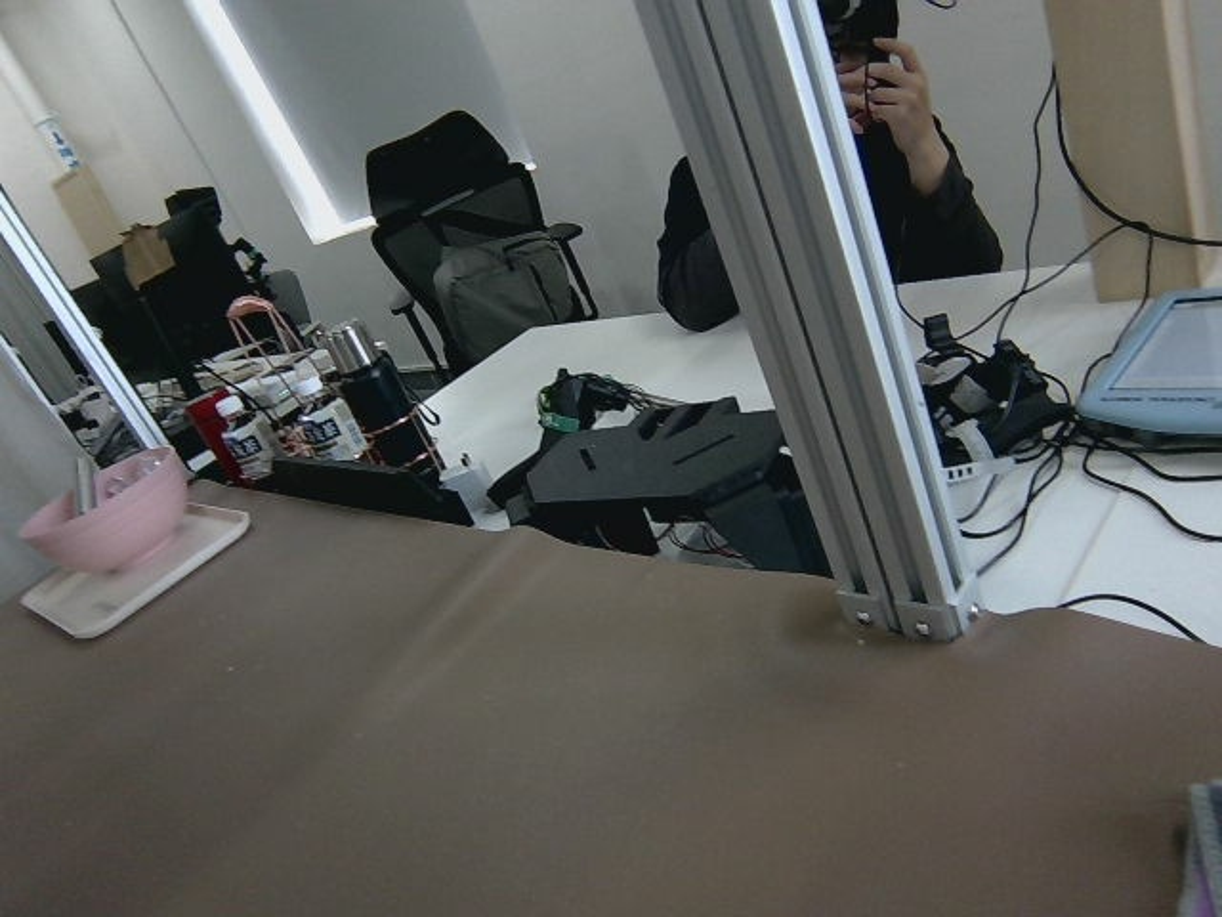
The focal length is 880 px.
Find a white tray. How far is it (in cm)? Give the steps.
Location: (83, 602)
Edge pixels: (46, 618), (246, 518)
Size in the image = sqrt((246 - 46)^2 + (618 - 518)^2) = 224 px
Real size: about 25.8 cm
Depth = focal length * real size / size in the image = 880 * 25.8 / 224 = 101.4 cm
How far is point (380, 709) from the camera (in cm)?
60.6
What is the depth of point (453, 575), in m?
0.735
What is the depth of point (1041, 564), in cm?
62.2
